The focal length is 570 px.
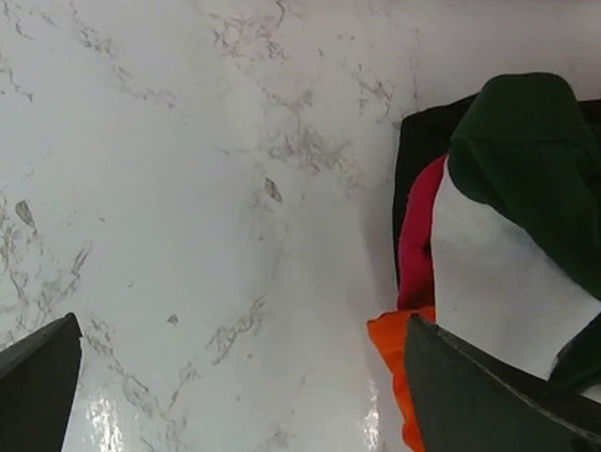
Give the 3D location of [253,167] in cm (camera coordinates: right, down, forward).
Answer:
(-2.4, -2.9, 28.7)

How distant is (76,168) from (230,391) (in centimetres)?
13.7

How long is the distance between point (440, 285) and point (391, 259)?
0.235 ft

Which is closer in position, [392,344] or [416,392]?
[416,392]

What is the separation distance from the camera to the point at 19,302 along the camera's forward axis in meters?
0.275

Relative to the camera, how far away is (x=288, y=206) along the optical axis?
11.20 inches

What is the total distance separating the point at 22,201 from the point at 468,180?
21.5cm

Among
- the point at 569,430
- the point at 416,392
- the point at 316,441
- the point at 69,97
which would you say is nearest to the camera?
the point at 569,430

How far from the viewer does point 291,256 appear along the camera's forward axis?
0.920 feet

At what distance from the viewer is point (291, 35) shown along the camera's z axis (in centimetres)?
29.8

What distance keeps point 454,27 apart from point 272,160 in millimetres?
113

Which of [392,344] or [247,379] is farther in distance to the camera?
[247,379]

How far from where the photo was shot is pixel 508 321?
7.55 inches

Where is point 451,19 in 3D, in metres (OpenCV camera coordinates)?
(0.075, -0.104, 0.300)

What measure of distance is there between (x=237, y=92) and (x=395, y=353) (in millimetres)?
151

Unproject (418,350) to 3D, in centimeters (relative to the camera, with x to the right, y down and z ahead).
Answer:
(2.8, 3.0, 13.9)

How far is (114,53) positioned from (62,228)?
3.79 inches

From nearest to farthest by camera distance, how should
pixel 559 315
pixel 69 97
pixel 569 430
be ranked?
pixel 569 430 → pixel 559 315 → pixel 69 97

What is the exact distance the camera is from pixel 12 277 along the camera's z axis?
277 mm

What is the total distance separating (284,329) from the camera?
27.5 centimetres

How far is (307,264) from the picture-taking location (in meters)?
0.280

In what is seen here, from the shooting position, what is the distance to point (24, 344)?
11.8cm
